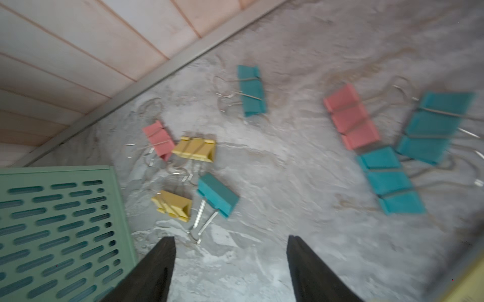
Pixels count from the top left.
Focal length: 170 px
Is the gap between the fingertips and the yellow clip at 172,203 smaller than 100 millimetres?
Answer: No.
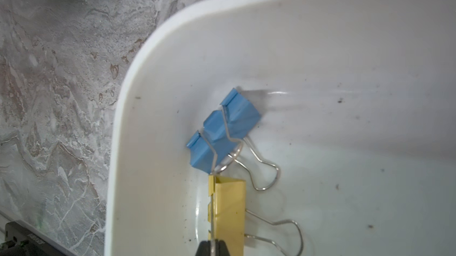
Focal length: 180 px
Is the gap between the fingertips and the blue binder clip at 221,138 smaller than 30 millimetres?
Answer: No.
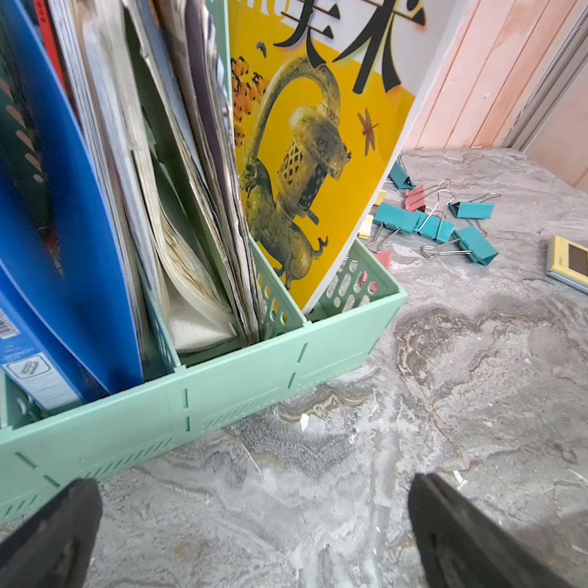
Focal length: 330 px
Is the gap between the fingertips and the blue folder at 101,339 smaller than 90 millimetres?
Answer: No.
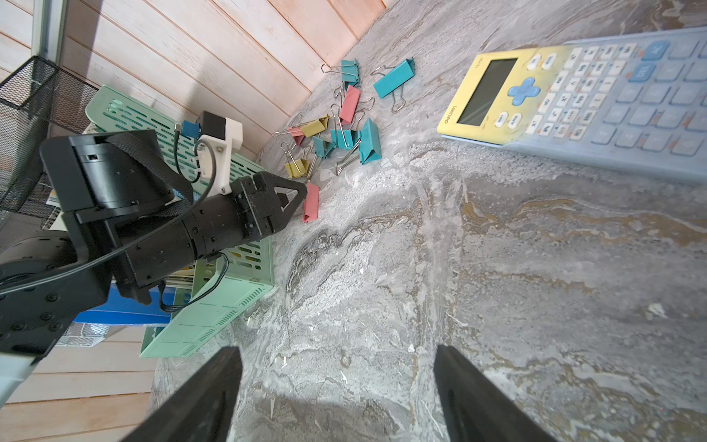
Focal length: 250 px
Is the gap between the fingertips and the pink clip at 310,206 smaller than 580 millimetres?
Answer: Yes.
